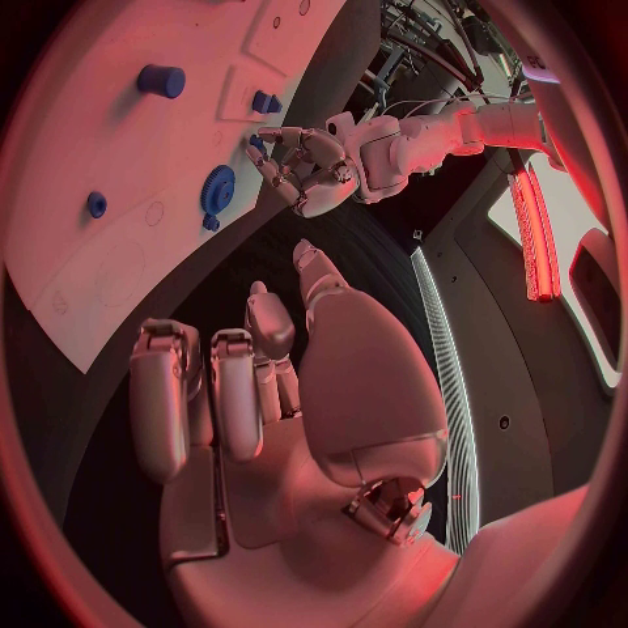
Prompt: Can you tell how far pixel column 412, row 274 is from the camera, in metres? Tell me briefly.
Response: In this image, the depth of pixel column 412, row 274 is roughly 2.453m.

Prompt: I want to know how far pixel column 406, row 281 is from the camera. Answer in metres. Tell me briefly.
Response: The depth of pixel column 406, row 281 is 2.058m.

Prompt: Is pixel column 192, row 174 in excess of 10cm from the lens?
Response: Yes

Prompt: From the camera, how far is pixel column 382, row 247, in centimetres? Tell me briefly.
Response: In camera coordinates, pixel column 382, row 247 has a depth of 201.9cm.

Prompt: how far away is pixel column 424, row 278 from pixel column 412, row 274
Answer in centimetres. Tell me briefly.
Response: The real-world distance between pixel column 412, row 274 and pixel column 424, row 278 is approximately 20.2cm.

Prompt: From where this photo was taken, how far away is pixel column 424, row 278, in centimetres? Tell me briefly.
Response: In this image, the depth of pixel column 424, row 278 is roughly 240.1cm.

